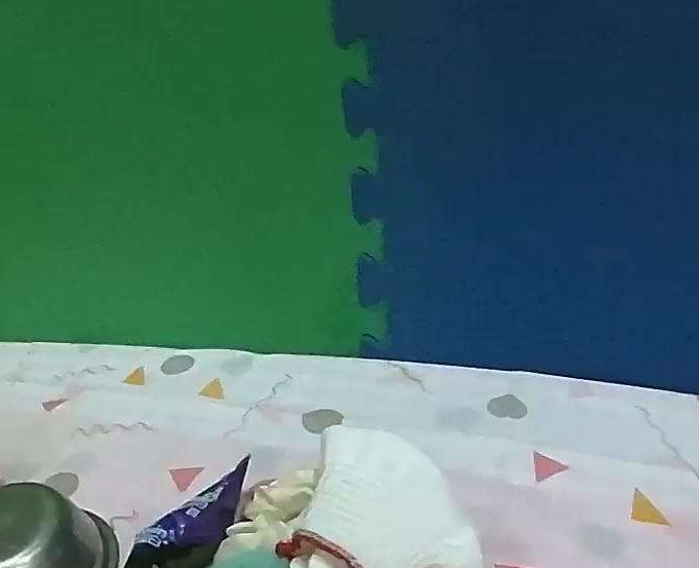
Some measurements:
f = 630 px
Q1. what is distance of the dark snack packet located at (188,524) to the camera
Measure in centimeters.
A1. 31.4 cm

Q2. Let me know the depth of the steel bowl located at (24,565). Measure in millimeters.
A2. 278 mm

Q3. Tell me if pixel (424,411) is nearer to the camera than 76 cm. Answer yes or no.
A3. yes

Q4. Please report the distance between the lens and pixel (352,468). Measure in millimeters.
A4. 287 mm

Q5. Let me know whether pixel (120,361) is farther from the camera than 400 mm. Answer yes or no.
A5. yes

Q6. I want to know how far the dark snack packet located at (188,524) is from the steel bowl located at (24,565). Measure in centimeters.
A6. 9.5 cm

